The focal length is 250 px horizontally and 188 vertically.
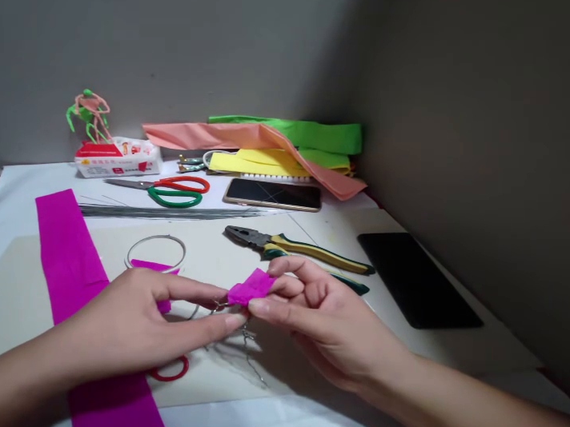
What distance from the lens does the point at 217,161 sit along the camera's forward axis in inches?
20.14

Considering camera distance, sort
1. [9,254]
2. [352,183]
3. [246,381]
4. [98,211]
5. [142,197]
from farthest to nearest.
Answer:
[352,183] → [142,197] → [98,211] → [9,254] → [246,381]

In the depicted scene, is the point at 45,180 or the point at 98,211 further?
the point at 45,180

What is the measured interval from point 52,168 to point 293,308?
63.3cm

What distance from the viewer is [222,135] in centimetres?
52.8

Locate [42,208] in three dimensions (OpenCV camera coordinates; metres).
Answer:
(-0.431, -0.017, 0.353)

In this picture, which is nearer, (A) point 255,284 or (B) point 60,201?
(A) point 255,284

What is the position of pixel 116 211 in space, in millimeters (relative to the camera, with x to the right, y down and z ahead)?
(-289, -8, 377)

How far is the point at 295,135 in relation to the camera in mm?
585

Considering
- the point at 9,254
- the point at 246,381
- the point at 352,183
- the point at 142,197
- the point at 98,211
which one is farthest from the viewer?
the point at 352,183

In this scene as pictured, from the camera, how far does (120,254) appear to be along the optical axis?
0.972ft

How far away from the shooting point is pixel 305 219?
430 mm

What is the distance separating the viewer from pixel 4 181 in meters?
0.409

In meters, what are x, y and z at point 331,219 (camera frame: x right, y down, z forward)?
(0.071, 0.013, 0.441)

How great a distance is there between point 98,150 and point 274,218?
38.7 cm

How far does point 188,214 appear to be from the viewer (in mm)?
401

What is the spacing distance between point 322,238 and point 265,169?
0.766ft

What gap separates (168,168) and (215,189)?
153 mm

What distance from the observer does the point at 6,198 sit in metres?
0.369

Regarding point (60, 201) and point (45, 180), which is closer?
point (60, 201)

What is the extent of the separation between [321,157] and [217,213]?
0.267 m

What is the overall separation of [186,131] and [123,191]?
213 millimetres

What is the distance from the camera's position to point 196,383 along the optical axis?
209mm
